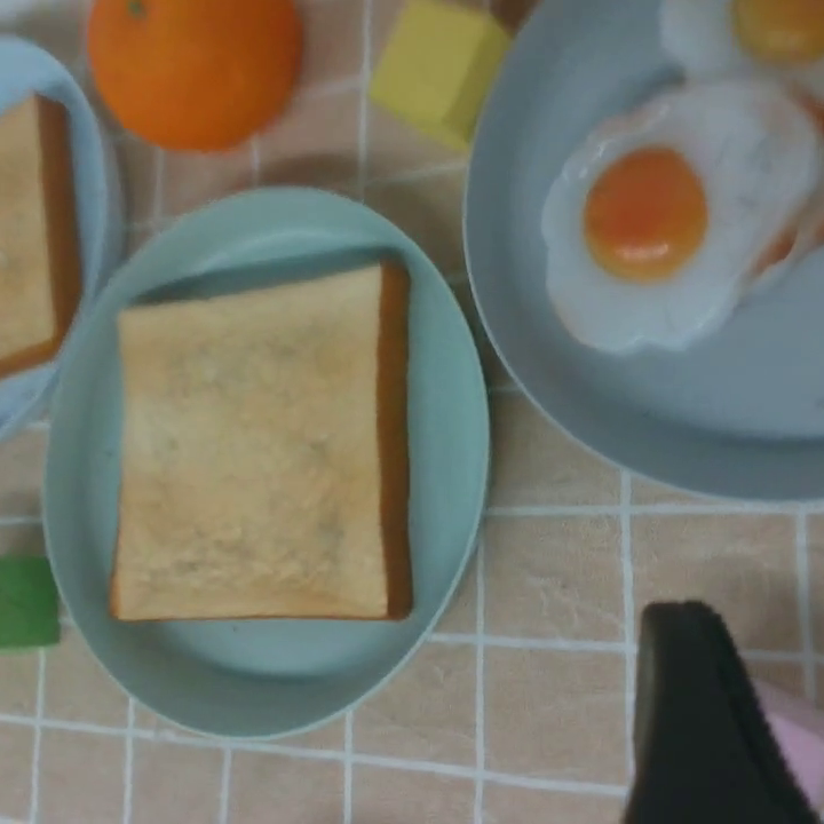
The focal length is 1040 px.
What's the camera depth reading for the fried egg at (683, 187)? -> 288 millimeters
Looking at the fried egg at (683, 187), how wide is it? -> 86 millimeters
